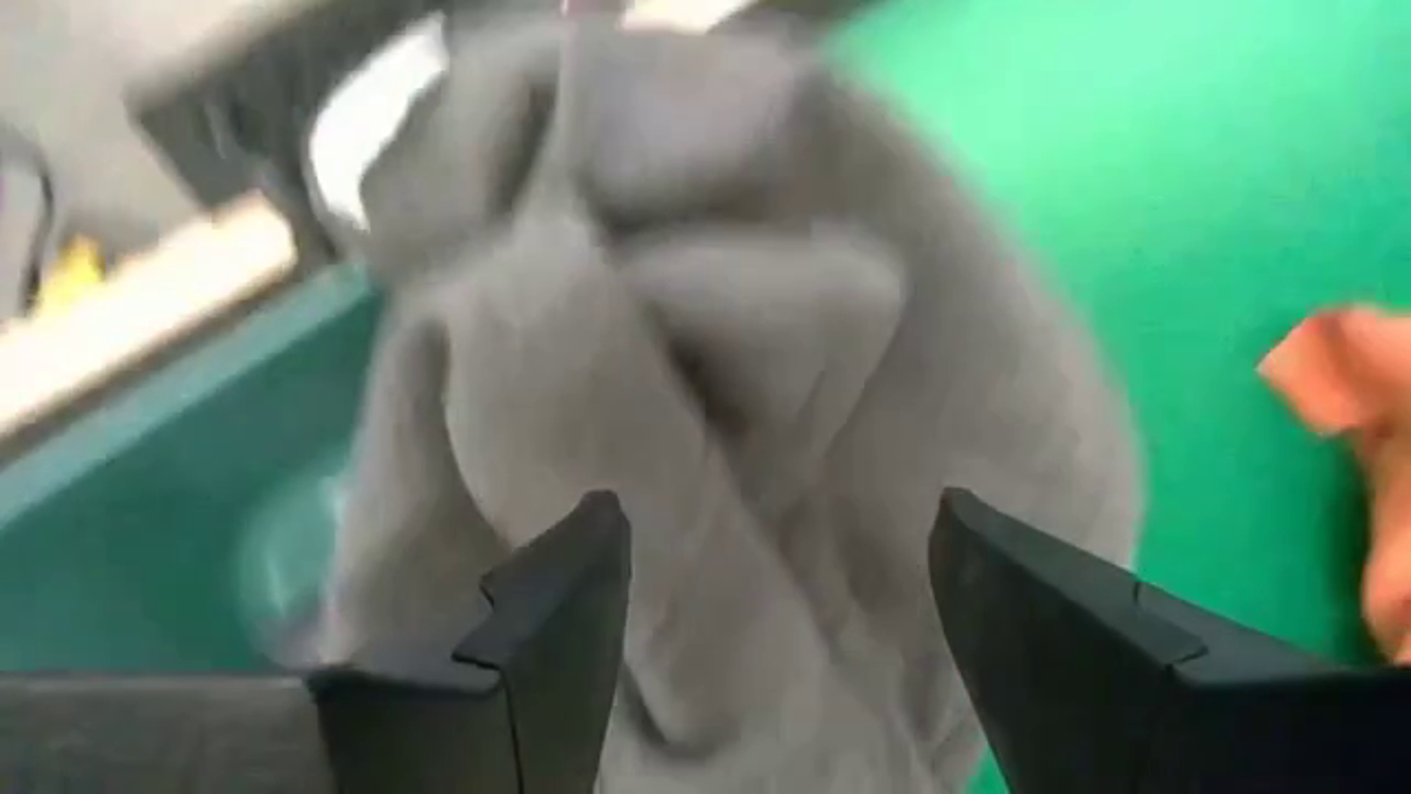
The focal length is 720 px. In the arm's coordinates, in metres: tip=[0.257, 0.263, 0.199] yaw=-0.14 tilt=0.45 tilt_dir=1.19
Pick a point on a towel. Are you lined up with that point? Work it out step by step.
Towel: pixel (728, 376)
Where the gripper would land: (738, 510)
Error right in the picture ≈ -0.002 m
Error up in the picture ≈ 0.029 m
Picture right, in the arm's axes = (cos(yaw), sin(yaw)) = (cos(-0.14), sin(-0.14)) = (0.990, -0.140)
Picture up, in the arm's axes = (-sin(yaw), cos(yaw)) = (0.140, 0.990)
Move = error right × picture right + error up × picture up = -0.002 × (0.990, -0.140) + 0.029 × (0.140, 0.990) = (0.002, 0.029) m
Target = tip + move = (0.257, 0.263) + (0.002, 0.029) = (0.259, 0.292) m
Distance to move = √(0.002² + 0.029²) = 0.029 m
Lined up (within 0.02 m)? 0.029 ≥ 0.02, so no
